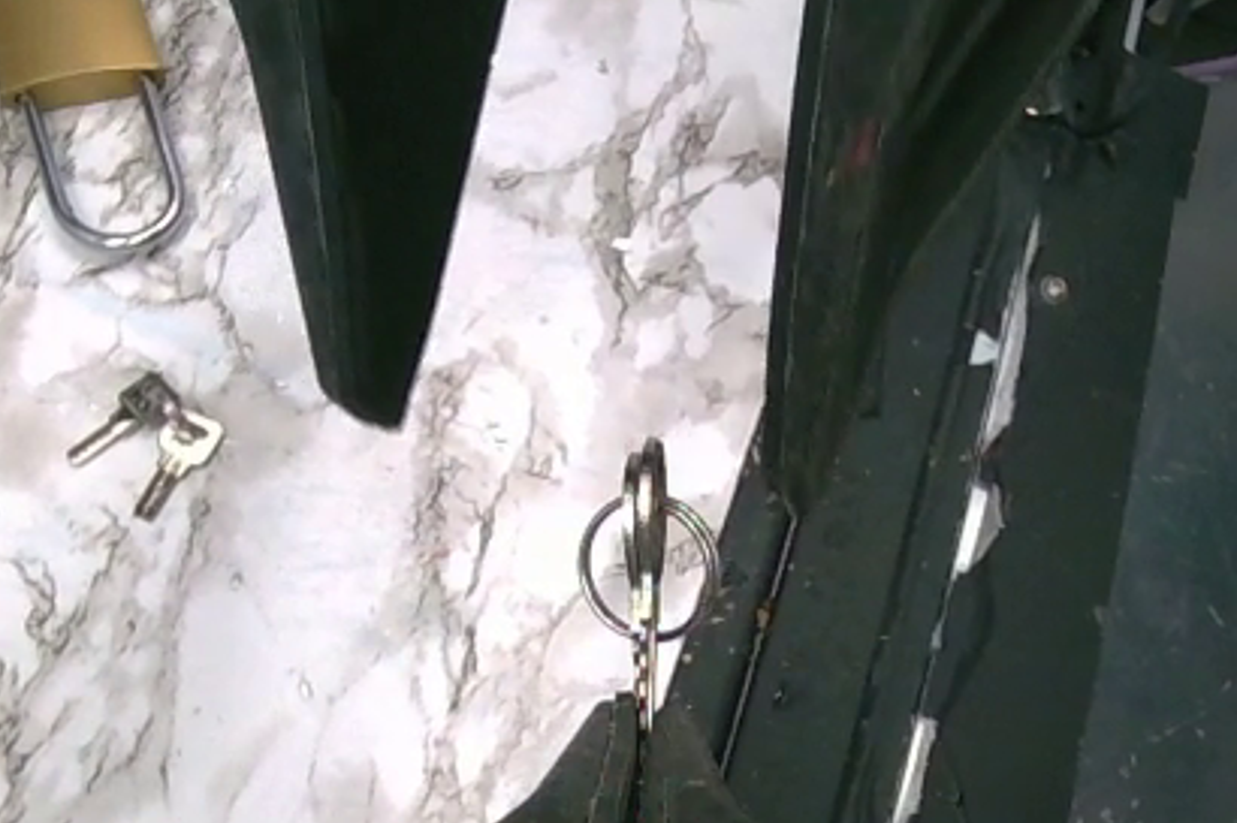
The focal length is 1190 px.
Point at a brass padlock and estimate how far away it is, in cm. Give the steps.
Location: (67, 34)
Endpoints: (31, 129), (156, 86)
Size in the image = √((156 − 31)² + (129 − 86)²) = 132 px
Actual size ≈ 4.7 cm
Distance = focal length × actual size ÷ size in the image = 1190 × 4.7 ÷ 132 = 42.4 cm
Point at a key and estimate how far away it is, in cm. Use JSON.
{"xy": [188, 441], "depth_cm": 40.7}
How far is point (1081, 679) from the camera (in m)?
0.441
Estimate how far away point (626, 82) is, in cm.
48.2
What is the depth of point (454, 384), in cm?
43.1
